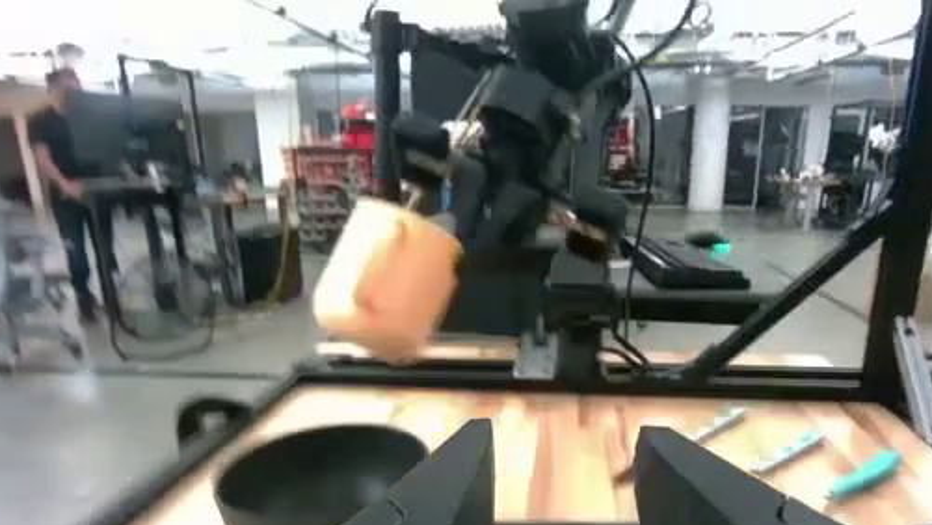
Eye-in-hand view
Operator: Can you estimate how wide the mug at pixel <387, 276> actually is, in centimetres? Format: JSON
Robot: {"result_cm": 8.6}
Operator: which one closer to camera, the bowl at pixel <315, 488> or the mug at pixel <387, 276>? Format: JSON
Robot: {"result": "mug"}
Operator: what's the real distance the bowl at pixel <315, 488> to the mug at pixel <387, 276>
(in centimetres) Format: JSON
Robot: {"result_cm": 23.9}
